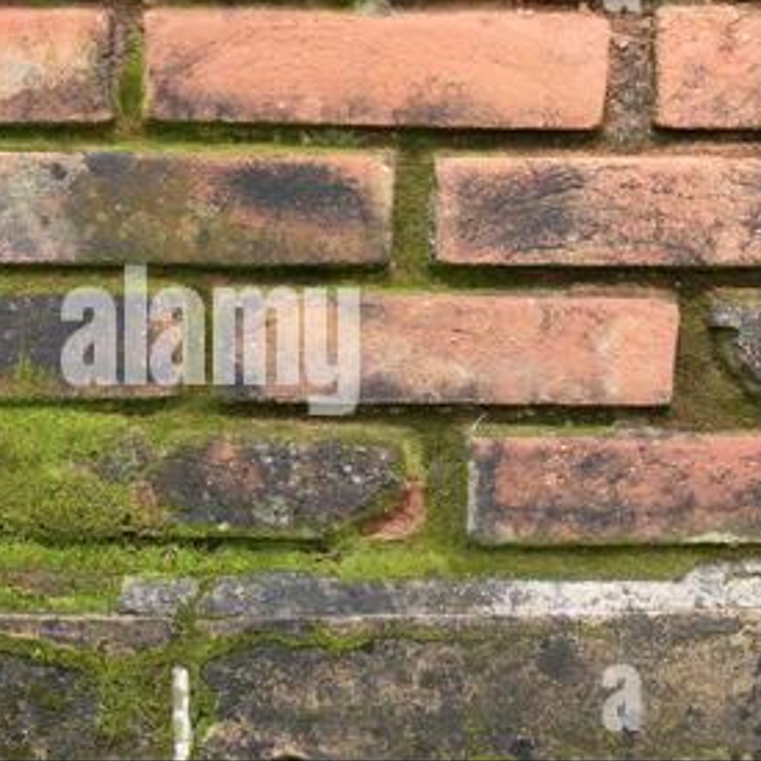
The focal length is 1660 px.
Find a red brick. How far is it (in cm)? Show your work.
Pixel: (380, 70)
Opposite edges: (148, 65), (607, 70)
Size in the image = sqrt((607 - 148)^2 + (70 - 65)^2) = 459 px
Real size: about 20.9 cm
Depth = focal length * real size / size in the image = 1660 * 20.9 / 459 = 75.6 cm
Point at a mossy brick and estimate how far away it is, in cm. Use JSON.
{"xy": [164, 208], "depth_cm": 76.4}
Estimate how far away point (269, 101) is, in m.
0.759
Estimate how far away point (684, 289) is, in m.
0.773
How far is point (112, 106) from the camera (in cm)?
76.2
